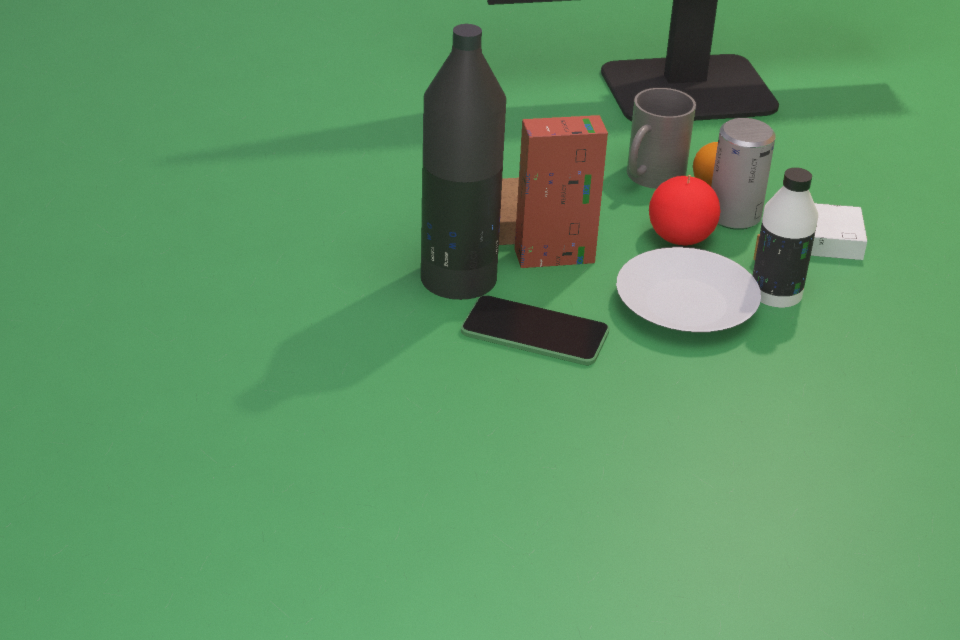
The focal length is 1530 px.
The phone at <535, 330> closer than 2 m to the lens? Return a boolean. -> true
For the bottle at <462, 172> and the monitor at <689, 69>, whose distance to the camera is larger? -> monitor
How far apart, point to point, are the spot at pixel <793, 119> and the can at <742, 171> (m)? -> 0.32
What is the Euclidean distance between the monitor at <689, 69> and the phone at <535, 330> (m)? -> 0.63
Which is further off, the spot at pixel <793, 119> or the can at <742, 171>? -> spot at pixel <793, 119>
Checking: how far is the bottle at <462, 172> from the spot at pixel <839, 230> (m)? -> 0.49
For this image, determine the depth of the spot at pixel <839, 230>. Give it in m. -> 1.82
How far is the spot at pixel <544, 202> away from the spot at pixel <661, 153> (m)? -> 0.24
